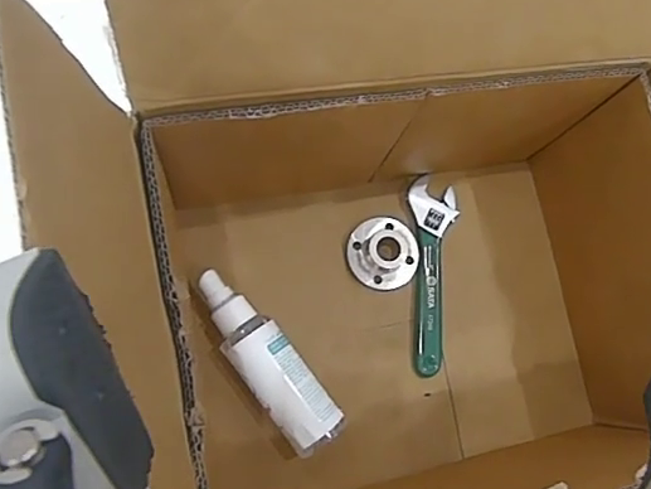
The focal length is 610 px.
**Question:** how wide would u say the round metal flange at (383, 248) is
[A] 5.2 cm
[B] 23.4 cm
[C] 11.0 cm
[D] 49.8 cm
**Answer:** [A]

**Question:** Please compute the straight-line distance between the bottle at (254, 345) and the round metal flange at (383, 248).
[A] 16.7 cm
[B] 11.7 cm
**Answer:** [B]

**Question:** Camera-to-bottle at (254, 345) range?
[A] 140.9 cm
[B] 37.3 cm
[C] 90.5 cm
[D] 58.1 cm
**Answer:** [B]

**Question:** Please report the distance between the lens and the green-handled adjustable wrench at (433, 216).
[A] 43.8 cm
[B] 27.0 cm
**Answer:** [A]

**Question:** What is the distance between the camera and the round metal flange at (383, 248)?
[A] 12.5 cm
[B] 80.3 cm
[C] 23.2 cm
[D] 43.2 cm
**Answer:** [D]

